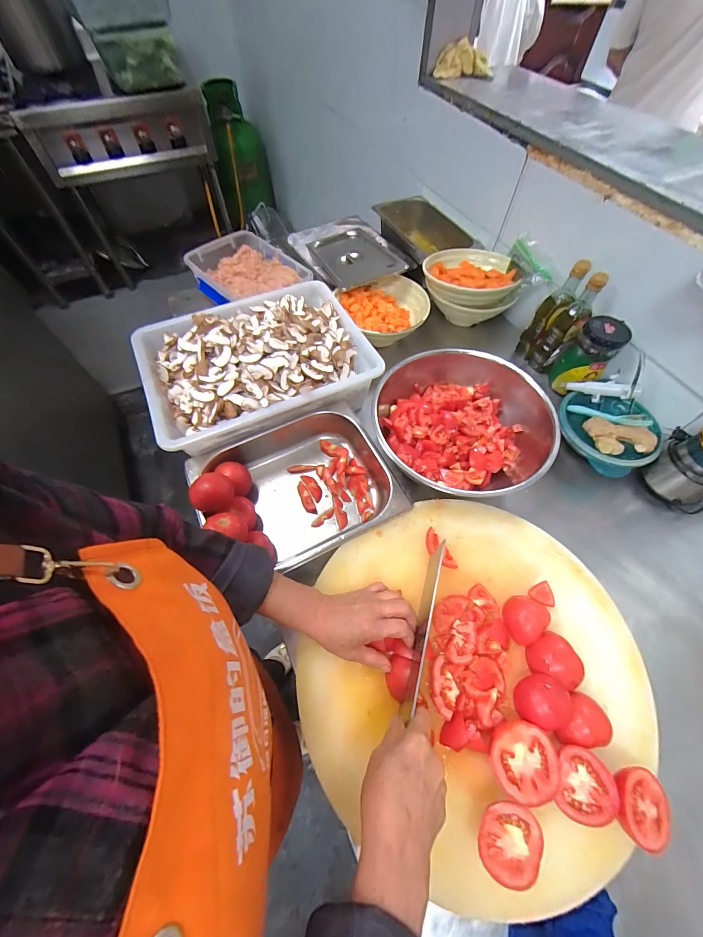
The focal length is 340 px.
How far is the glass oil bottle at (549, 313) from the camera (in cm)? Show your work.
Edge pixels: (589, 261), (513, 357)
Real span ≈ 27.4 cm
Span in the image = √((589 - 513)² + (357 - 261)²) = 122 px
Depth = focal length × real span / span in the image = 340 × 27.4 / 122 = 76.4 cm
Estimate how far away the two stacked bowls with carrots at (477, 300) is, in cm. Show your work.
Edge pixels: (424, 285), (521, 285)
Real span ≈ 24.4 cm
Span in the image = 521 - 424 = 97 px
Depth = focal length × real span / span in the image = 340 × 24.4 / 97 = 85.5 cm
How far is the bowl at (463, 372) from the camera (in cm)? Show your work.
Edge pixels: (374, 424), (559, 424)
Real span ≈ 34.1 cm
Span in the image = 559 - 374 = 185 px
Depth = focal length × real span / span in the image = 340 × 34.1 / 185 = 62.7 cm
